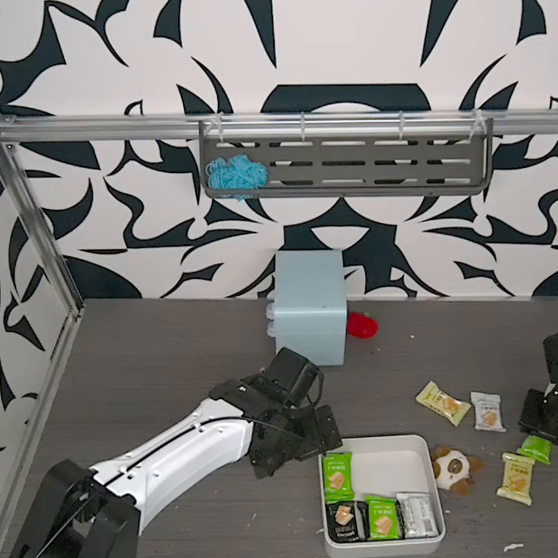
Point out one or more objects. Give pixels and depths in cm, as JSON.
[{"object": "blue crumpled cloth", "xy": [238, 176], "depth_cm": 92.5}, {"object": "red small object", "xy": [360, 326], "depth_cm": 117.5}]
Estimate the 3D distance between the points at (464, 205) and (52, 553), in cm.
93.1
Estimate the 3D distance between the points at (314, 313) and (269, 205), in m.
0.255
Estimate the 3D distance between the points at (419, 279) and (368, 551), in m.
0.620
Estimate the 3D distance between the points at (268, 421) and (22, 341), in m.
0.698
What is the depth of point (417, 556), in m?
0.866
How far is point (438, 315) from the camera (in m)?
1.237
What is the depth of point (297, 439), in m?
0.768
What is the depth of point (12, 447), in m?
1.023
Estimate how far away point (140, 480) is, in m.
0.492
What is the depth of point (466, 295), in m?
1.250
